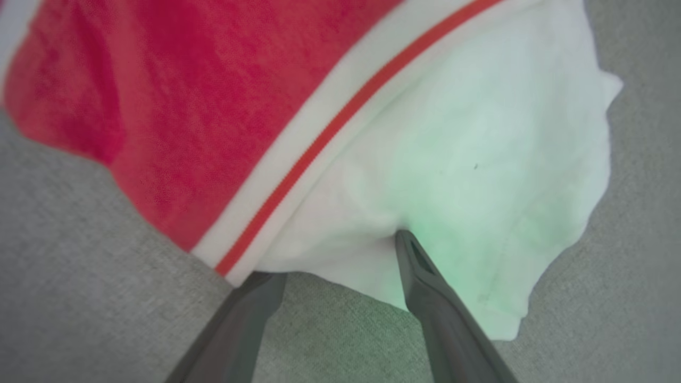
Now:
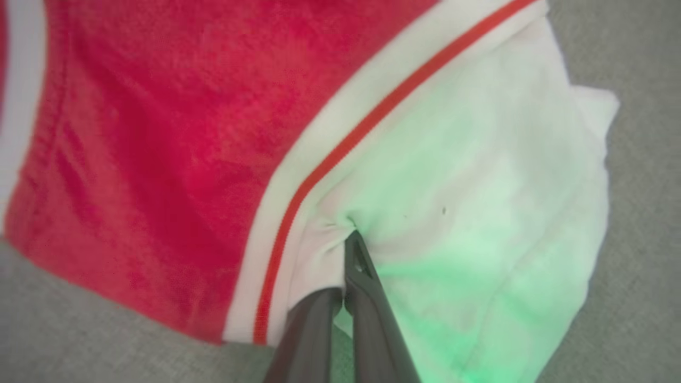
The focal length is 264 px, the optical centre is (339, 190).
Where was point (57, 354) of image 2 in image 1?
[52, 238]
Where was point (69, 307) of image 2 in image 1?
[69, 191]
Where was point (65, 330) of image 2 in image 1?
[63, 214]
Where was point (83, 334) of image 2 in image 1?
[83, 221]
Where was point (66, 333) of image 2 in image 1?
[64, 218]
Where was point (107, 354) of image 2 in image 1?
[108, 243]
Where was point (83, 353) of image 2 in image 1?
[81, 239]
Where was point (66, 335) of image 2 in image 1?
[64, 220]
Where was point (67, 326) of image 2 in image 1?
[65, 210]
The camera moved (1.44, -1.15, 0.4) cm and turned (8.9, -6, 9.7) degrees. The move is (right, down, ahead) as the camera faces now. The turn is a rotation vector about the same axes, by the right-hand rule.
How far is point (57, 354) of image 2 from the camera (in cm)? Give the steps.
Match in image 1: (52, 238)
Lens distortion: too large to triangulate
Depth by eye ≈ 8.1 cm
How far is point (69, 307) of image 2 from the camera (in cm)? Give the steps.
Match in image 1: (69, 191)
Lens distortion: too large to triangulate
Depth by eye ≈ 8.1 cm
